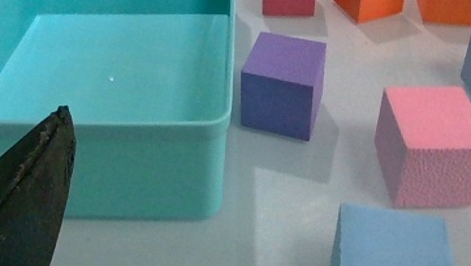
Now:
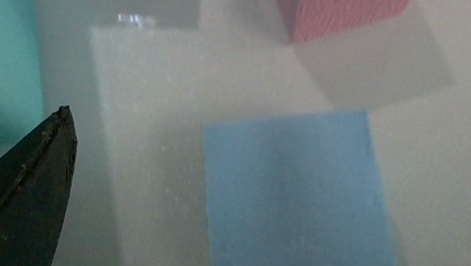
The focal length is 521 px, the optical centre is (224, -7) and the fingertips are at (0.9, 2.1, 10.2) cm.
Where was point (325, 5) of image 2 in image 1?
[421, 170]
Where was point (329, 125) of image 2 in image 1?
[421, 224]
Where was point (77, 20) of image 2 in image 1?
[246, 160]
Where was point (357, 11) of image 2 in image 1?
[442, 186]
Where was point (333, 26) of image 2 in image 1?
[425, 196]
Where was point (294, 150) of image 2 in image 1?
[398, 230]
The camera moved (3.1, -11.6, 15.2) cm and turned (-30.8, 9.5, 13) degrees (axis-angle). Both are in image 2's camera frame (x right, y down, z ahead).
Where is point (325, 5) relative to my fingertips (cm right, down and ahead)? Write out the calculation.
In image 1: (421, 170)
Lens distortion: small
With the camera's turn undone = (421, 170) rotated by (30.8, -9.5, -13) degrees = (325, -154)
Parallax in y = -154 - 5 = -159 px
Pixels from centre = -154 - (-7) = -147 px
Depth = (focal length × move down - pixels from centre × move ahead) / parallax = (521 × (-11.6) - (-147) × 15.2) / (-159) = (-6043.6 - (-2234.4)) / (-159) = -3809.2 / (-159) = 24.0 cm
Right of the camera = (x - centre x) × depth / focal length = (325 - 224) × 24.0 / 521 = 4.7 cm
Down from the camera = (y - centre y) × depth / focal length = (5 - (-7)) × 24.0 / 521 = 0.6 cm
Offset = (right, down, depth) - fingertips = (4.7, 0.6, 24.0) - (0.9, 2.1, 10.2) = (3.8, -1.5, 13.8) cm
Between the fingers? no
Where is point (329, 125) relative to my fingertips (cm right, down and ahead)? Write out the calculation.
In image 1: (421, 224)
Lens distortion: small
With the camera's turn undone = (421, 224) rotated by (30.8, -9.5, -13) degrees = (329, -107)
Parallax in y = -107 - 125 = -232 px
Pixels from centre = -107 - (-7) = -100 px
Depth = (focal length × move down - pixels from centre × move ahead) / parallax = (521 × (-11.6) - (-100) × 15.2) / (-232) = (-6043.6 - (-1520)) / (-232) = -4523.6 / (-232) = 19.5 cm
Right of the camera = (x - centre x) × depth / focal length = (329 - 224) × 19.5 / 521 = 3.9 cm
Down from the camera = (y - centre y) × depth / focal length = (125 - (-7)) × 19.5 / 521 = 4.9 cm
Offset = (right, down, depth) - fingertips = (3.9, 4.9, 19.5) - (0.9, 2.1, 10.2) = (3.0, 2.8, 9.3) cm
Between the fingers? no
